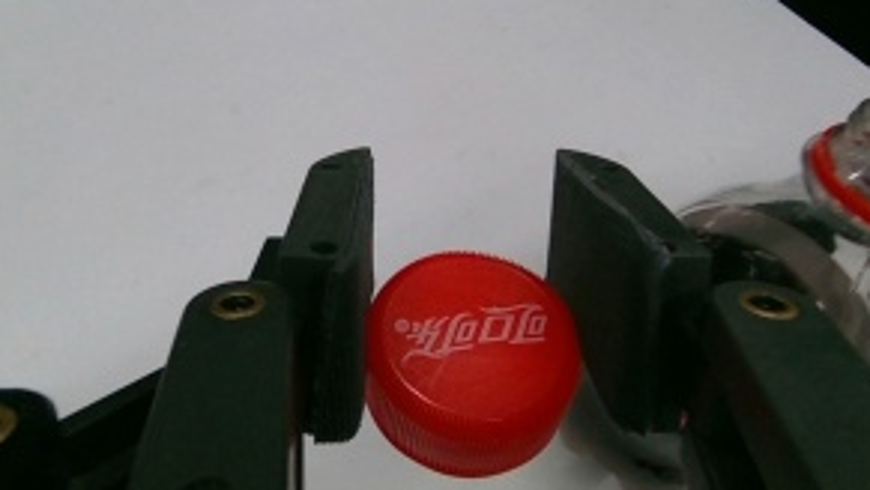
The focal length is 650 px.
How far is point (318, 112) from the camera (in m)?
0.357
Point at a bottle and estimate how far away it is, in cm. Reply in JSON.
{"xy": [820, 231], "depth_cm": 17.1}
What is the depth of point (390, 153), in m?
0.348
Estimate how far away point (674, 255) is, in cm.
7.9
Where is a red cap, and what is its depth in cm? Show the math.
Pixel: (473, 357)
Endpoints: (369, 366), (578, 366)
Size in the image = 578 − 369 = 209 px
True size ≈ 2.9 cm
Distance = focal length × true size / size in the image = 650 × 2.9 / 209 = 9.0 cm
